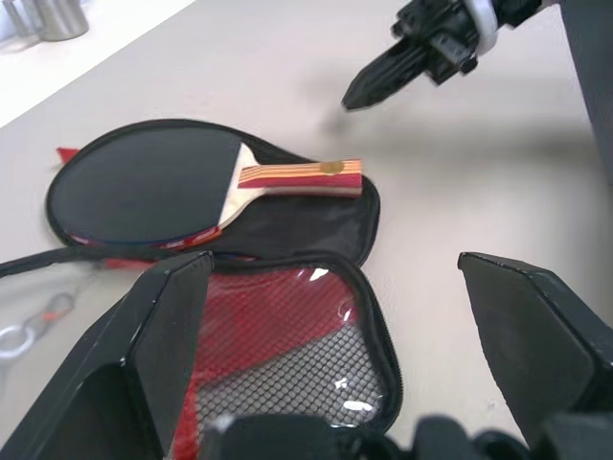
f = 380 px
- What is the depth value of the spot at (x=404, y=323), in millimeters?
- It's 233 mm away.
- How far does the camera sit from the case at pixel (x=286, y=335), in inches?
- It's about 8 in away.
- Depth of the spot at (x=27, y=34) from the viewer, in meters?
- Roughly 0.57 m from the viewpoint.
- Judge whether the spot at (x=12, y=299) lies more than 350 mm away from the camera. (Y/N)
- N
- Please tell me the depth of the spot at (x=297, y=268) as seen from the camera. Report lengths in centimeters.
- Approximately 24 cm.
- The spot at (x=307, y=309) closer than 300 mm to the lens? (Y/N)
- Y
